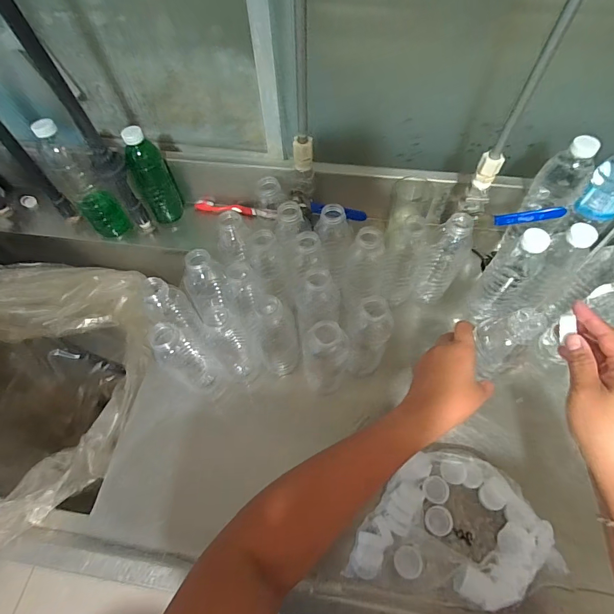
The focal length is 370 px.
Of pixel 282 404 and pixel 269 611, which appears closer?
pixel 269 611

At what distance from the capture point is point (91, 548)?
0.46 m

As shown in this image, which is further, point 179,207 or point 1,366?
point 1,366

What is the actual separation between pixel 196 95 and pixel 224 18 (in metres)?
0.16

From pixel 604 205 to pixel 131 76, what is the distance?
808mm

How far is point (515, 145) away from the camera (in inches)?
24.36

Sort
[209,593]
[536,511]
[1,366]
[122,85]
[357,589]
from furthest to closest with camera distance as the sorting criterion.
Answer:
[1,366], [122,85], [536,511], [357,589], [209,593]

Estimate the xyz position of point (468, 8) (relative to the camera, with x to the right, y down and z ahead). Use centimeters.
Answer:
(28.8, -53.4, 66.7)

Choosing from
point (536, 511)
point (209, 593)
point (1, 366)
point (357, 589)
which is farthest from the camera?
point (1, 366)

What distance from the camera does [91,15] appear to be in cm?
60.1

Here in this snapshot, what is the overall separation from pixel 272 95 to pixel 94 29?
0.32m

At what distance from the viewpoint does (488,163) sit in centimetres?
48.2

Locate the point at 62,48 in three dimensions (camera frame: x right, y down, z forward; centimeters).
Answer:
(-42.3, -44.8, 64.4)

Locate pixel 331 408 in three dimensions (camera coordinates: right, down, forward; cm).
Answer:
(3.6, 14.9, 54.5)

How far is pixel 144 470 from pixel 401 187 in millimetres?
579

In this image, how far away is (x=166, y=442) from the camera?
1.705 ft

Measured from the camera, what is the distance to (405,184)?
24.35 inches

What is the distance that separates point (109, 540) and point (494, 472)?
0.48m

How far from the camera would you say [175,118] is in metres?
0.74

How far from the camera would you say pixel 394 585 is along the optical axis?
0.43 m

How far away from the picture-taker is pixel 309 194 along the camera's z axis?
559 millimetres
